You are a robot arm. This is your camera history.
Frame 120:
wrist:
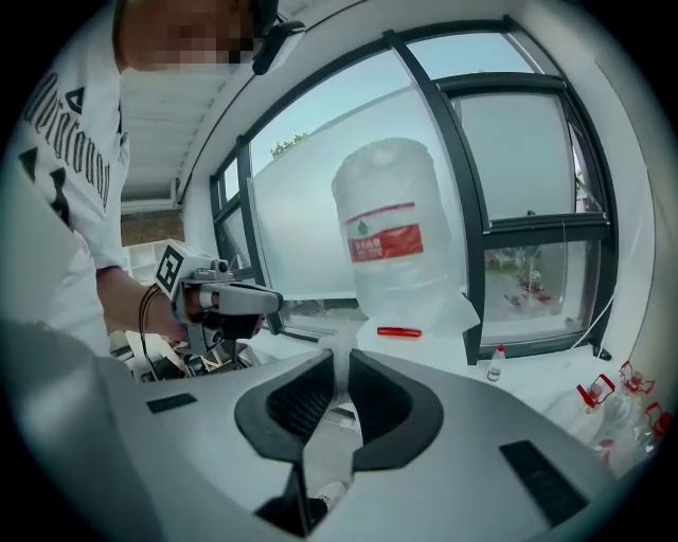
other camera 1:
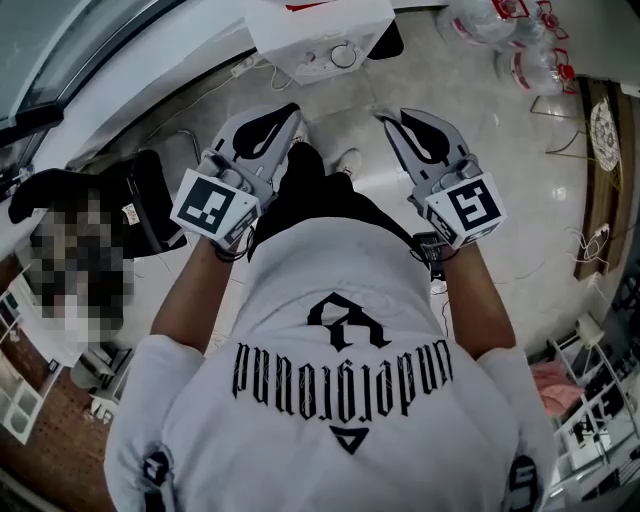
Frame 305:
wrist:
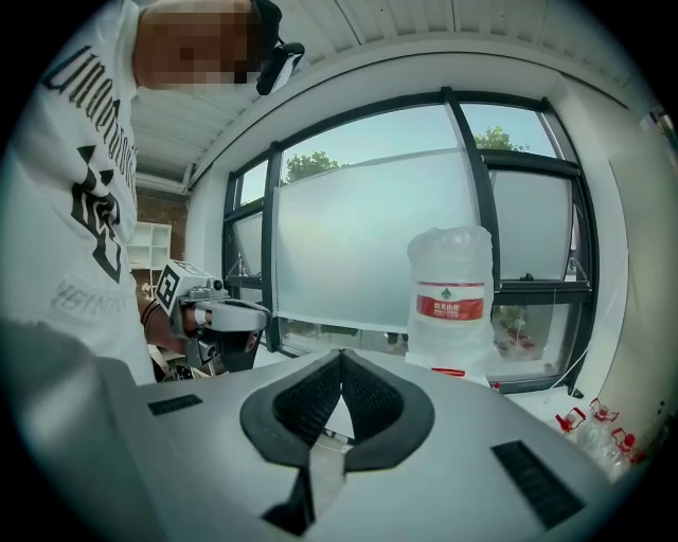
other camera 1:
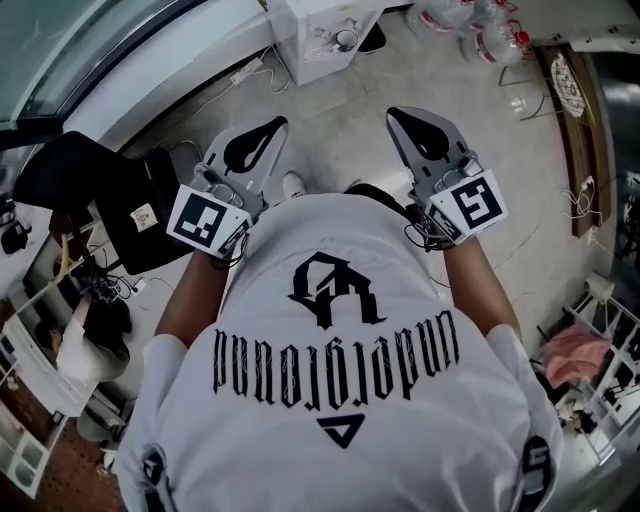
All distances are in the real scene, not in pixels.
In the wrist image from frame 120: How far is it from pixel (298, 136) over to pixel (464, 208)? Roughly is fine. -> About 128 centimetres.
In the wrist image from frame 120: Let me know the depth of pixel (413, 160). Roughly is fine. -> About 27 centimetres from the camera.
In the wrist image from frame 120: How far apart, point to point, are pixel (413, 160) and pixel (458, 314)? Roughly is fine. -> approx 33 centimetres
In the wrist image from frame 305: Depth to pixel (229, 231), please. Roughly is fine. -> 185 centimetres.
